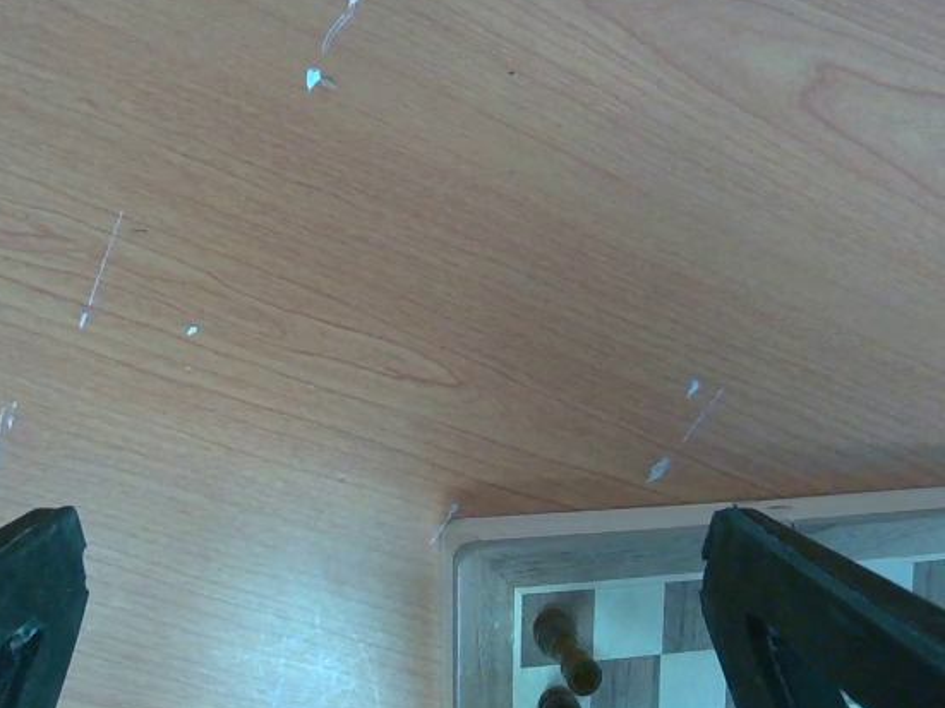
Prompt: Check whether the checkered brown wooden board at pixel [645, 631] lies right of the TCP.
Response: Yes.

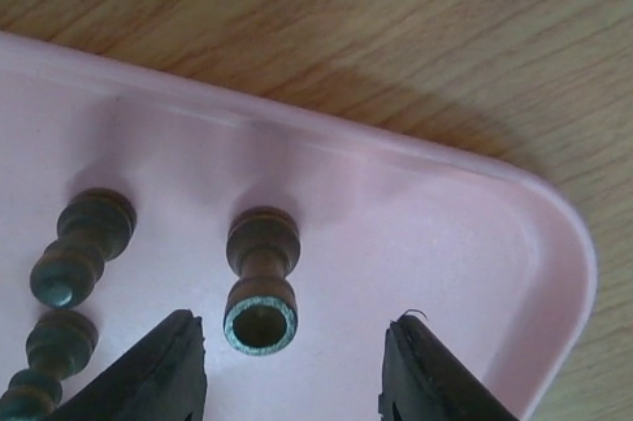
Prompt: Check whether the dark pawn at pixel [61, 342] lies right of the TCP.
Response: No.

